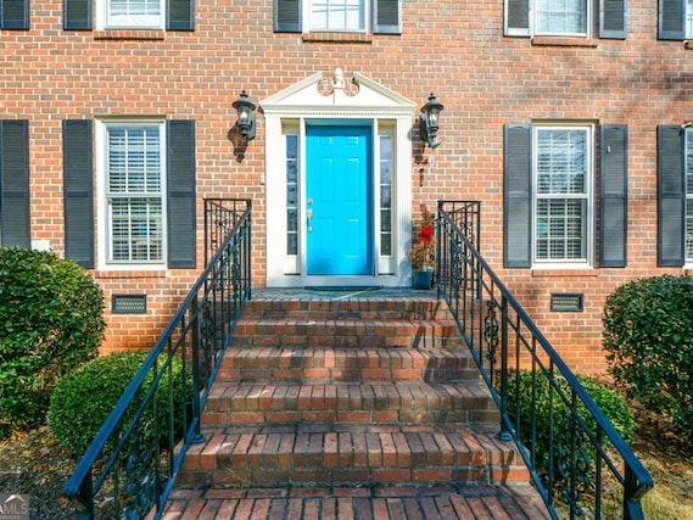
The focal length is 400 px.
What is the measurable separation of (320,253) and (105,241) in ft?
8.51

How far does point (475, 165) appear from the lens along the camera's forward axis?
488 centimetres

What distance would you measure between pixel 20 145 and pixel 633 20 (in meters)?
7.56

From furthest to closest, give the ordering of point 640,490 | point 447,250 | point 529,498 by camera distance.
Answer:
point 447,250 > point 529,498 > point 640,490

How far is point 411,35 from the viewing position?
15.8 ft

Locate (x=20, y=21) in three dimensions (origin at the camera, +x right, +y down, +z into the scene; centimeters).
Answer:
(-378, -276, 453)

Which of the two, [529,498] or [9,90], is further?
[9,90]

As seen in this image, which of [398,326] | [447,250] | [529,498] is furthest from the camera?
[447,250]

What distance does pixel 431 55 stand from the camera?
4.82 metres

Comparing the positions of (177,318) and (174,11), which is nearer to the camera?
(177,318)

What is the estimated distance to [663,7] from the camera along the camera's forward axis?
4.93 metres

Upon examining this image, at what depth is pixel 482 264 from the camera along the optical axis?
3.06 metres

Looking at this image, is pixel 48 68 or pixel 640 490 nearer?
pixel 640 490

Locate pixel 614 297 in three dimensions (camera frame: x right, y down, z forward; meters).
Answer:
(2.65, 0.37, 3.97)

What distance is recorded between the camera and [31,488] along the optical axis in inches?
111

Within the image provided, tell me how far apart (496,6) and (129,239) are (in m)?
5.29

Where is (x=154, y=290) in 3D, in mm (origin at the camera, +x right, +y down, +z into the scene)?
(-2283, 361, 4663)

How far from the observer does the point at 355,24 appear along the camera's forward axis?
4912 mm

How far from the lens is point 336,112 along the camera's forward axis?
4792 millimetres

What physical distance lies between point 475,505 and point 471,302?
1.46 m

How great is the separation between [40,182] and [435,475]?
205 inches

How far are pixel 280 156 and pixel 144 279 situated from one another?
2.19 metres

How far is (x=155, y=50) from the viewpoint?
15.2ft
